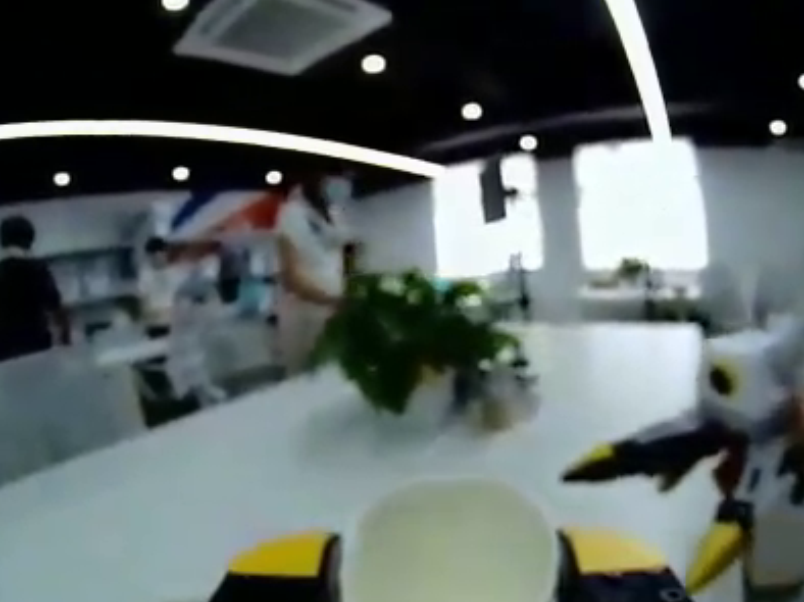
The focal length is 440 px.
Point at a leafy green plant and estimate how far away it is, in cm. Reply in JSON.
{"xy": [403, 329], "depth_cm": 73.8}
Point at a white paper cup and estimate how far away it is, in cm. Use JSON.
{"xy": [421, 592], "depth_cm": 9.1}
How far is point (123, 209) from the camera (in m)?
3.930
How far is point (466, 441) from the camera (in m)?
0.773
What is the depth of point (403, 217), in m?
6.408
